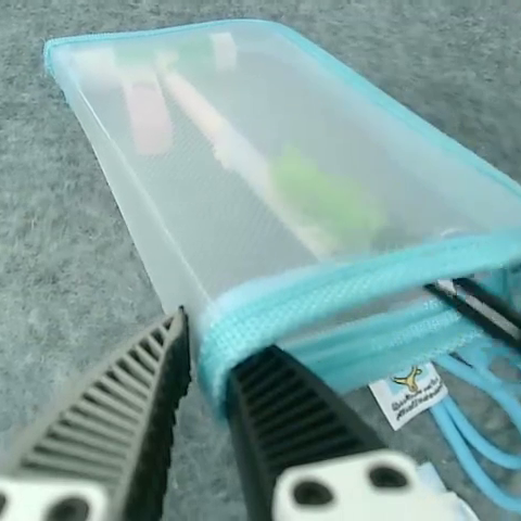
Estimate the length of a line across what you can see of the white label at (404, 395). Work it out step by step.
True span ≈ 2.5 cm
Edge pixels: (380, 409), (440, 376)
Span in the image = √((440 - 380)² + (409 - 376)²) = 68 px
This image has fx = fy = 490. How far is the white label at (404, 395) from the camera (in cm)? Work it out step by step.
Distance from the camera = focal length · true span / span in the image = 490 · 2.5 / 68 = 18.0 cm
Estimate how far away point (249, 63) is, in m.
0.237
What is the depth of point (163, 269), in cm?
16.8
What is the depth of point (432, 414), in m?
0.175
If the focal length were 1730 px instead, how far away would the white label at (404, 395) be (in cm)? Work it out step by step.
Distance from the camera = focal length · true span / span in the image = 1730 · 2.5 / 68 = 63.6 cm
